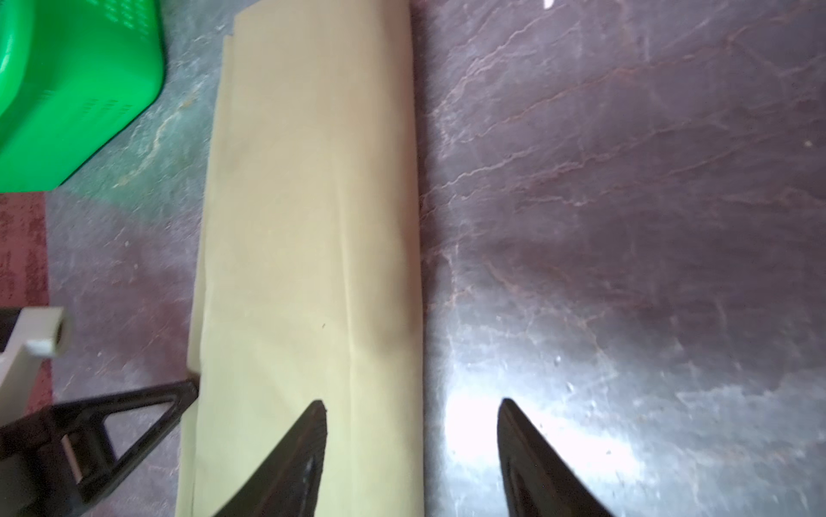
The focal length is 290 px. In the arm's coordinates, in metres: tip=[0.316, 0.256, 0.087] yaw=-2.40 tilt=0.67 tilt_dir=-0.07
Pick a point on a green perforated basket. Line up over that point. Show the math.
Green perforated basket: at (81, 52)
Where the gripper would land: (468, 350)
Gap right in the image ≈ -0.280 m
Gap up in the image ≈ 0.193 m
Image right, in the arm's axes = (cos(yaw), sin(yaw)) = (cos(-2.40), sin(-2.40)) = (-0.737, -0.675)
Image up, in the arm's axes = (-sin(yaw), cos(yaw)) = (0.675, -0.737)
Move = gap right × image right + gap up × image up = -0.280 × (-0.737, -0.675) + 0.193 × (0.675, -0.737) = (0.337, 0.047) m
Target = tip + move = (0.316, 0.256) + (0.337, 0.047) = (0.653, 0.303) m
Length of the move = √(0.337² + 0.047²) = 0.340 m
Lined up before moving (within 0.02 m)? 0.340 ≥ 0.02, so no
